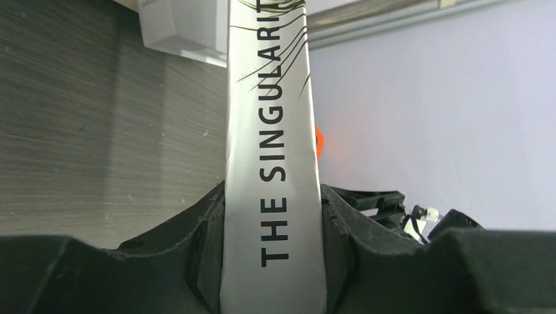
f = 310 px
Query: Looking at this photo, what's the depth of the spot at pixel (1,34)? Round it.
Result: That's 0.24m.
Query: Looking at this photo, what's the depth of the spot at pixel (80,136)? Round it.
Result: That's 0.29m.
Query: Looking at this photo, what's the depth of the spot at pixel (72,177)? Round it.
Result: That's 0.28m.
